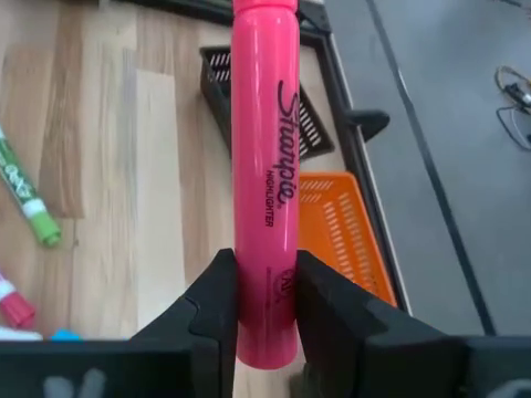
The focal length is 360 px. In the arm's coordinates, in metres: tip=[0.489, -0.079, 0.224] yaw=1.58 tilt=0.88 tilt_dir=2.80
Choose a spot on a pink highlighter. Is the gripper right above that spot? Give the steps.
Pink highlighter: pixel (264, 144)
Going straight down, the gripper lands at: (264, 261)
Offset right in the picture ≈ -0.015 m
Offset up in the picture ≈ 0.019 m
Picture right, in the arm's axes = (cos(yaw), sin(yaw)) = (cos(1.58), sin(1.58)) = (-0.009, 1.000)
Picture up, in the arm's axes = (-sin(yaw), cos(yaw)) = (-1.000, -0.009)
Move = offset right × picture right + offset up × picture up = -0.015 × (-0.009, 1.000) + 0.019 × (-1.000, -0.009) = (-0.019, -0.015) m
Goal = tip + move = (0.489, -0.079) + (-0.019, -0.015) = (0.470, -0.094) m
Distance to move = √((-0.019)² + (-0.015)²) = 0.024 m
Lined up (within 0.02 m)? 0.024 ≥ 0.02, so no
